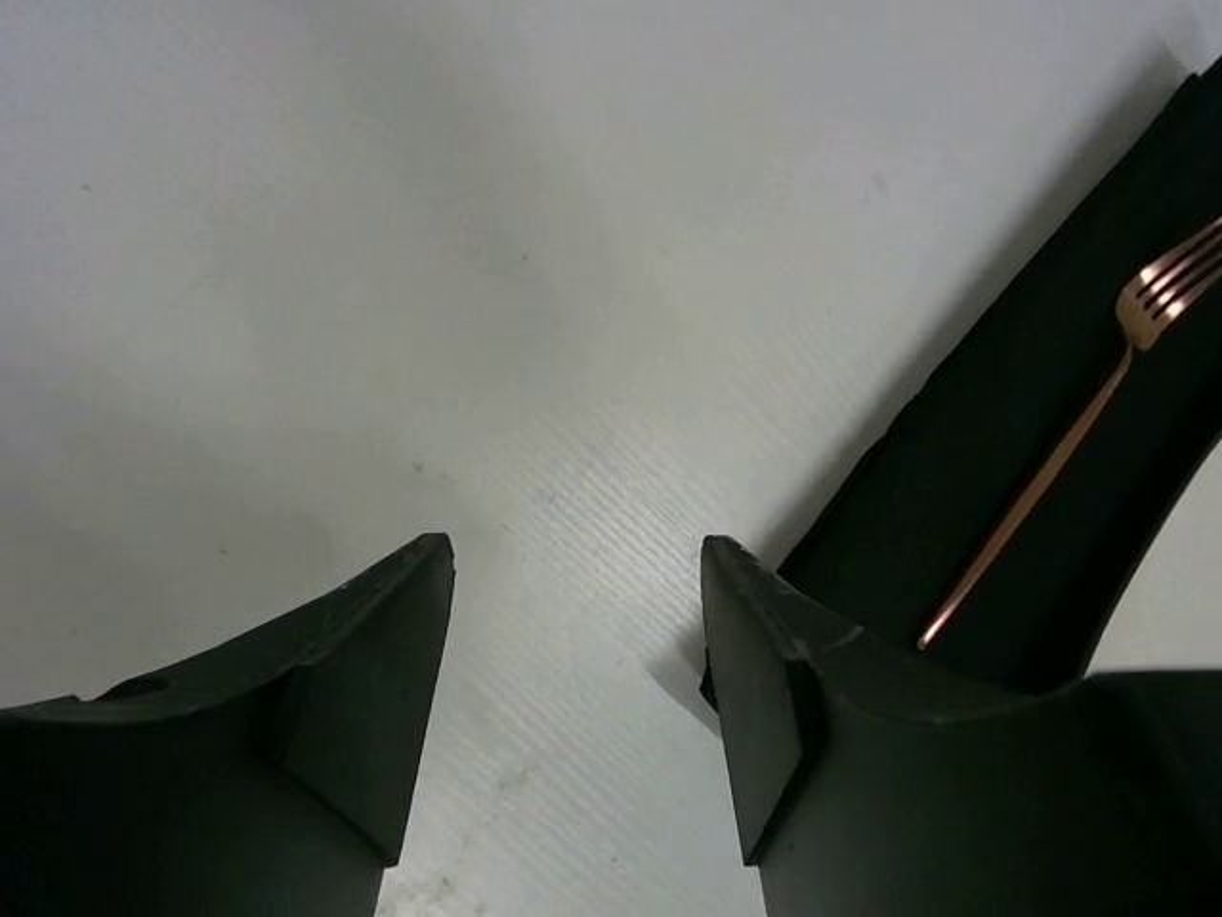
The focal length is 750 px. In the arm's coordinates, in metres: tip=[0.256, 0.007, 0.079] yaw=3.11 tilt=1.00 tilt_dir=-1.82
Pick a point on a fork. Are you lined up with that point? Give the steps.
Fork: at (1173, 281)
Going straight down, the gripper lands at: (512, 542)
Error right in the picture ≈ 0.252 m
Error up in the picture ≈ 0.097 m
Picture right, in the arm's axes = (cos(yaw), sin(yaw)) = (cos(3.11), sin(3.11)) = (-1.000, 0.032)
Picture up, in the arm's axes = (-sin(yaw), cos(yaw)) = (-0.032, -1.000)
Move = error right × picture right + error up × picture up = 0.252 × (-1.000, 0.032) + 0.097 × (-0.032, -1.000) = (-0.255, -0.089) m
Goal = tip + move = (0.256, 0.007) + (-0.255, -0.089) = (0.001, -0.082) m
Distance to move = √((-0.255)² + (-0.089)²) = 0.270 m
Lined up (within 0.02 m)? 0.270 ≥ 0.02, so no
